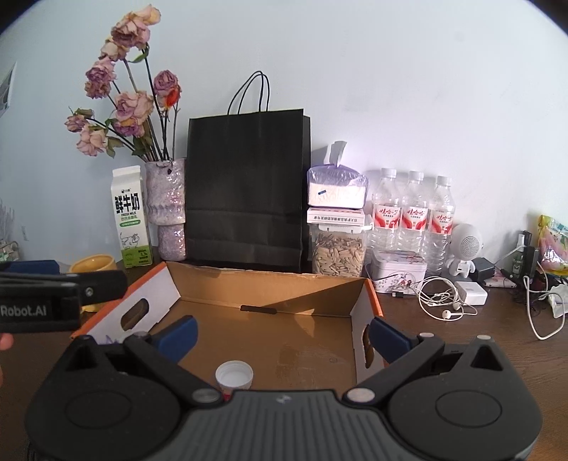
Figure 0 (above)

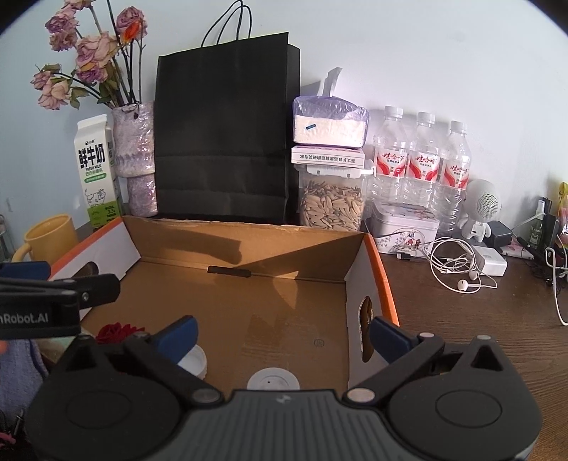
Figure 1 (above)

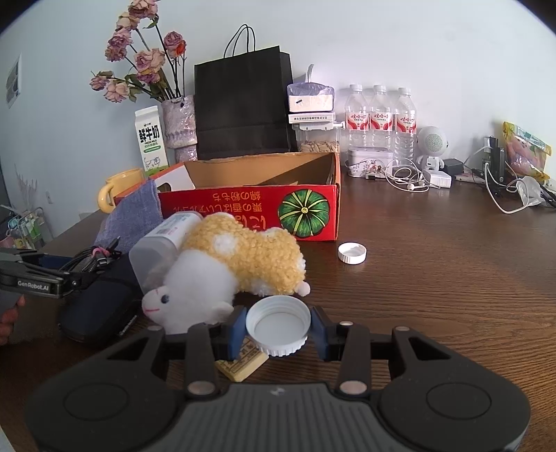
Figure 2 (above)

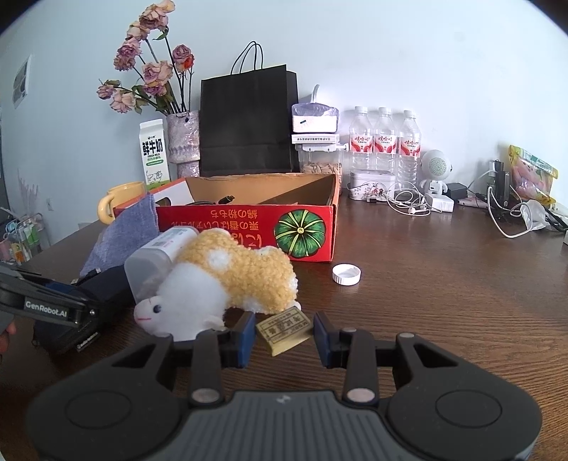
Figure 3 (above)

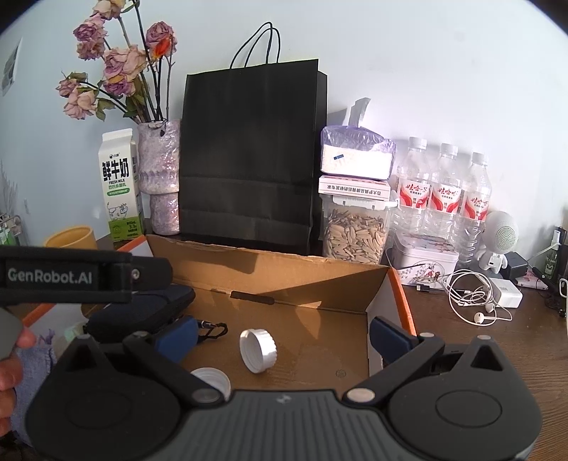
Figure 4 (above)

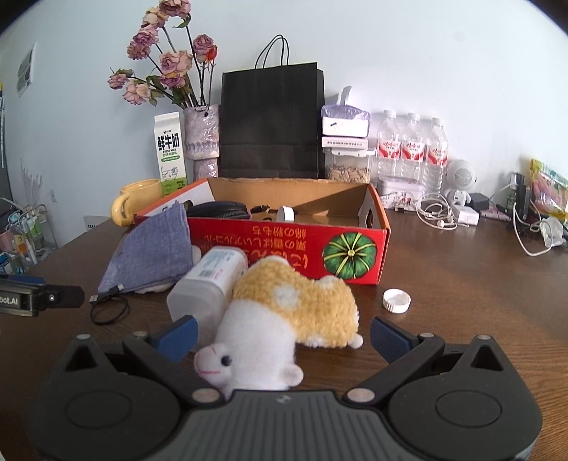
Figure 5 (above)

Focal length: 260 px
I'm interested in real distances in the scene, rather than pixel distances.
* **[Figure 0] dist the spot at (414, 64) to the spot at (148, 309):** 0.701 m
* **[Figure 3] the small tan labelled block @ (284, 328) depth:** 0.141 m
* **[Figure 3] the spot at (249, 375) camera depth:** 0.174 m
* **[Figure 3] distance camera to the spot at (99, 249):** 0.319 m
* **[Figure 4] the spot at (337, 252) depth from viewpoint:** 0.415 m
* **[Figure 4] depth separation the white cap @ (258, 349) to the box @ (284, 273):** 0.097 m
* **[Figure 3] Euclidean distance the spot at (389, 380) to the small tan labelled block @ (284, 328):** 0.081 m
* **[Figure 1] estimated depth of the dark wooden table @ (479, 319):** 0.255 m
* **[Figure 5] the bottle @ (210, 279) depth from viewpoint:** 0.193 m
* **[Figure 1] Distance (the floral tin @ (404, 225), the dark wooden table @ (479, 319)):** 0.177 m
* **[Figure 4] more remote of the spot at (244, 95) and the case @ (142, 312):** the spot at (244, 95)
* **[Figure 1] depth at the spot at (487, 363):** 0.063 m
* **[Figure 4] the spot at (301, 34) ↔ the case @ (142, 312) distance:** 0.527 m
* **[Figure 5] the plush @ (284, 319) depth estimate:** 0.175 m
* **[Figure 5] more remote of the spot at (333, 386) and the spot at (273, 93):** the spot at (273, 93)
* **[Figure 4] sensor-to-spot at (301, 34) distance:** 0.372 m
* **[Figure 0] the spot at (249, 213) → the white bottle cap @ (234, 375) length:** 0.327 m
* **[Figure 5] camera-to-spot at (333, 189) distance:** 0.471 m
